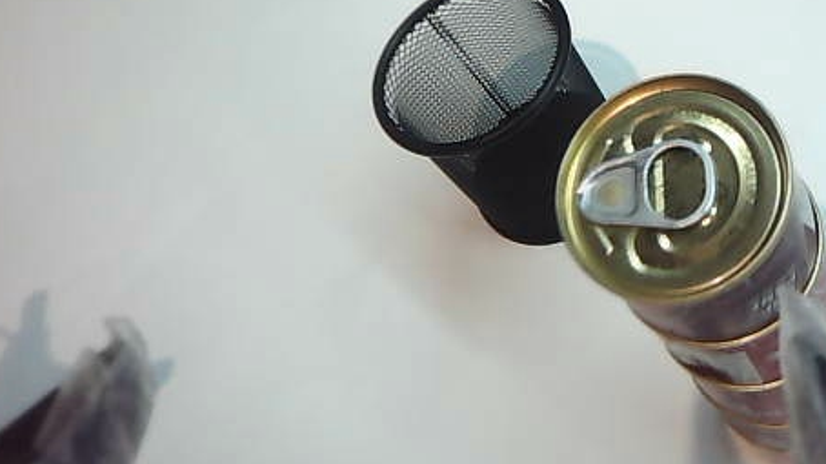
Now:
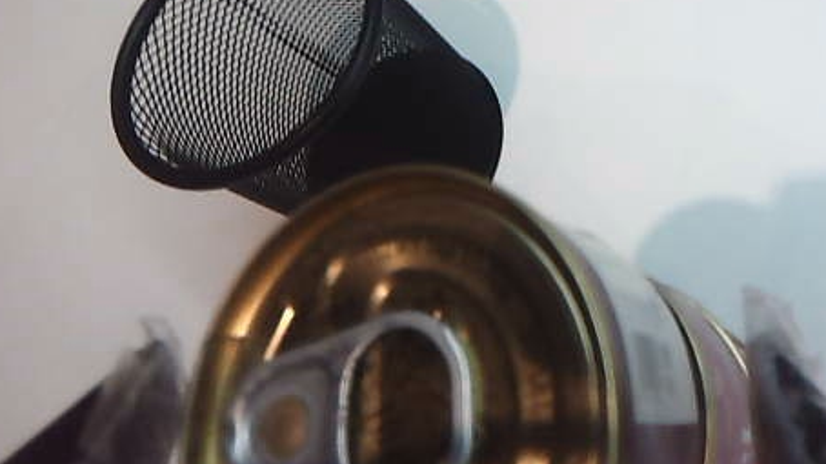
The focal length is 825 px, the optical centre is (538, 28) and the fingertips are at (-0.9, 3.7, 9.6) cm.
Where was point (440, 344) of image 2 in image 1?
[699, 153]
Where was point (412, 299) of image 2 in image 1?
[680, 136]
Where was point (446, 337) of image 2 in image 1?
[702, 150]
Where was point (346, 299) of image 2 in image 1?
[641, 138]
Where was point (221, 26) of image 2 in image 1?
[438, 55]
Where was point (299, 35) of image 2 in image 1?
[483, 70]
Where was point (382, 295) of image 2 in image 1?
[662, 135]
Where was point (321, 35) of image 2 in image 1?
[498, 73]
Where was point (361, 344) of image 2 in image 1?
[654, 153]
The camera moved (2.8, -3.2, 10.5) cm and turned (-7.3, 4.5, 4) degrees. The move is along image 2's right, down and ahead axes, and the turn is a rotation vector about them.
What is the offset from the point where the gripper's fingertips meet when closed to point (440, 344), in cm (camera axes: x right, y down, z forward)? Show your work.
Match in image 1: (699, 153)
Lens distortion: small
With the camera's turn undone = (699, 153) rotated by (7.3, -4.5, -4) degrees = (636, 37)
Parallax in y = 37 - 344 = -307 px
Pixels from centre = 37 - 28 = 9 px
Depth = (focal length * move down - pixels from centre * move ahead) / parallax = (825 * (-3.2) - 9 * 10.5) / (-307) = (-2640 - 94.5) / (-307) = -2734.5 / (-307) = 8.9 cm
Right of the camera = (x - centre x) * depth / focal length = (440 - 538) * 8.9 / 825 = -1.1 cm
Down from the camera = (y - centre y) * depth / focal length = (344 - 28) * 8.9 / 825 = 3.4 cm
From the fingertips = (right, down, depth) - fingertips = (-1.1, 3.4, 8.9) - (-0.9, 3.7, 9.6) = (-0.2, -0.3, -0.7) cm
Between the fingers? yes
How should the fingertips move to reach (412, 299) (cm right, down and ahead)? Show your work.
Match in image 1: (680, 136)
Lens distortion: small
With the camera's turn undone = (680, 136) rotated by (7.3, -4.5, -4) degrees = (617, 22)
Parallax in y = 22 - 299 = -277 px
Pixels from centre = 22 - 28 = -6 px
Depth = (focal length * move down - pixels from centre * move ahead) / parallax = (825 * (-3.2) - (-6) * 10.5) / (-277) = (-2640 - (-63)) / (-277) = -2577 / (-277) = 9.3 cm
Right of the camera = (x - centre x) * depth / focal length = (412 - 538) * 9.3 / 825 = -1.4 cm
Down from the camera = (y - centre y) * depth / focal length = (299 - 28) * 9.3 / 825 = 3.1 cm
From the fingertips = (right, down, depth) - fingertips = (-1.4, 3.1, 9.3) - (-0.9, 3.7, 9.6) = (-0.5, -0.6, -0.3) cm
Between the fingers? yes
